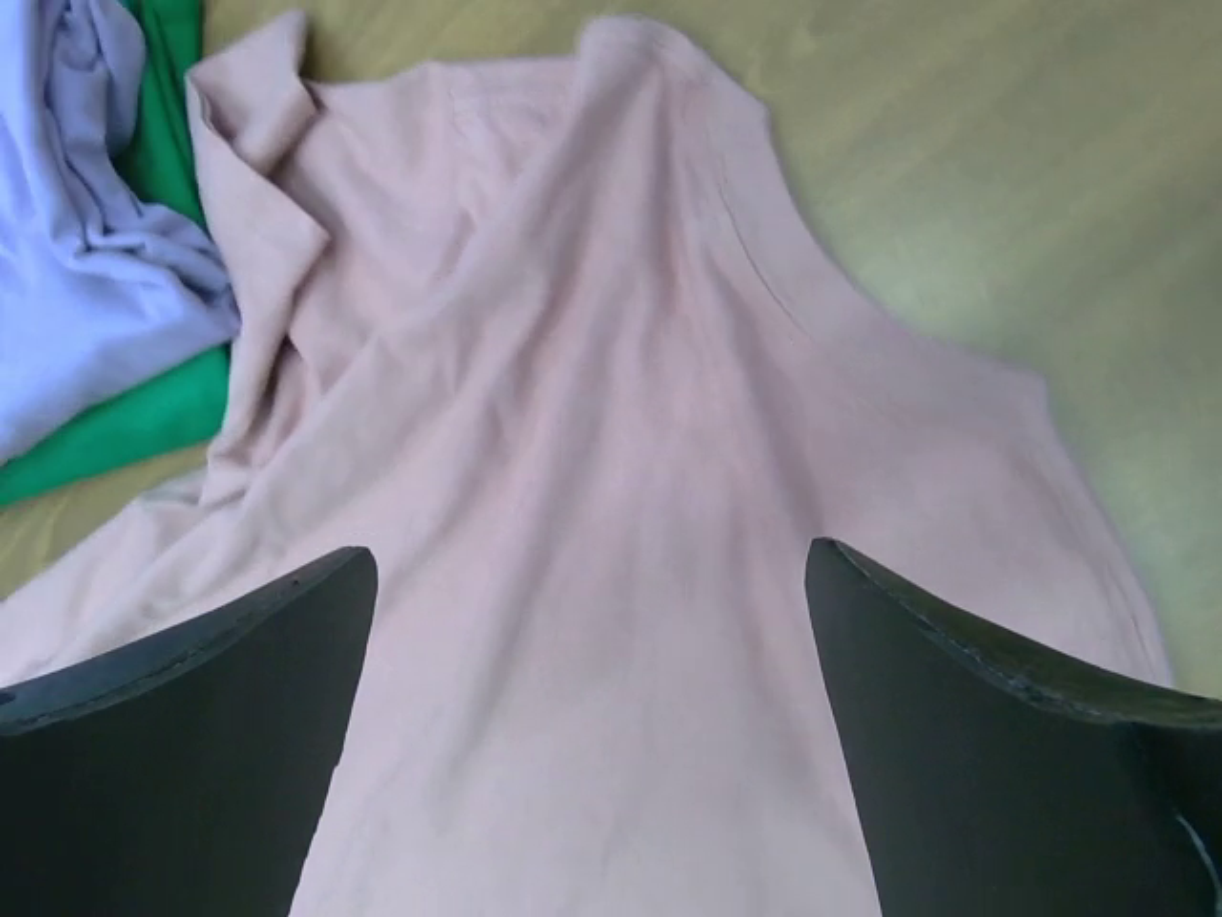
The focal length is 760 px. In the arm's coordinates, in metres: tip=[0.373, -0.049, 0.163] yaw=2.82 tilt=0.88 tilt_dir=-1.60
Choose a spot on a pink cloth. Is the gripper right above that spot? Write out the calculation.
Pink cloth: pixel (558, 363)
Where the gripper would land: (723, 501)
Offset right in the image ≈ -0.064 m
Offset up in the image ≈ 0.053 m
Image right, in the arm's axes = (cos(yaw), sin(yaw)) = (cos(2.82), sin(2.82)) = (-0.949, 0.316)
Image up, in the arm's axes = (-sin(yaw), cos(yaw)) = (-0.316, -0.949)
Move = offset right × image right + offset up × image up = -0.064 × (-0.949, 0.316) + 0.053 × (-0.316, -0.949) = (0.044, -0.071) m
New position = tip + move = (0.373, -0.049) + (0.044, -0.071) = (0.417, -0.120) m
Distance to move = √(0.044² + (-0.071)²) = 0.084 m
Lined up (within 0.02 m)? 0.084 ≥ 0.02, so no
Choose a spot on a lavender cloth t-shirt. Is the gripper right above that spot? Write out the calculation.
Lavender cloth t-shirt: pixel (117, 291)
Where the gripper would land: (723, 501)
Offset right in the image ≈ -0.226 m
Offset up in the image ≈ 0.083 m
Image right, in the arm's axes = (cos(yaw), sin(yaw)) = (cos(2.82), sin(2.82)) = (-0.949, 0.316)
Image up, in the arm's axes = (-sin(yaw), cos(yaw)) = (-0.316, -0.949)
Move = offset right × image right + offset up × image up = -0.226 × (-0.949, 0.316) + 0.083 × (-0.316, -0.949) = (0.188, -0.150) m
New position = tip + move = (0.373, -0.049) + (0.188, -0.150) = (0.561, -0.199) m
Distance to move = √(0.188² + (-0.150)²) = 0.241 m
Lined up (within 0.02 m)? 0.241 ≥ 0.02, so no
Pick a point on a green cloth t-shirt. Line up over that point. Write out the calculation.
Green cloth t-shirt: pixel (172, 411)
Where the gripper would land: (723, 501)
Offset right in the image ≈ -0.238 m
Offset up in the image ≈ 0.037 m
Image right, in the arm's axes = (cos(yaw), sin(yaw)) = (cos(2.82), sin(2.82)) = (-0.949, 0.316)
Image up, in the arm's axes = (-sin(yaw), cos(yaw)) = (-0.316, -0.949)
Move = offset right × image right + offset up × image up = -0.238 × (-0.949, 0.316) + 0.037 × (-0.316, -0.949) = (0.214, -0.110) m
New position = tip + move = (0.373, -0.049) + (0.214, -0.110) = (0.587, -0.159) m
Distance to move = √(0.214² + (-0.110)²) = 0.241 m
Lined up to begin with (within 0.02 m)? 0.241 ≥ 0.02, so no
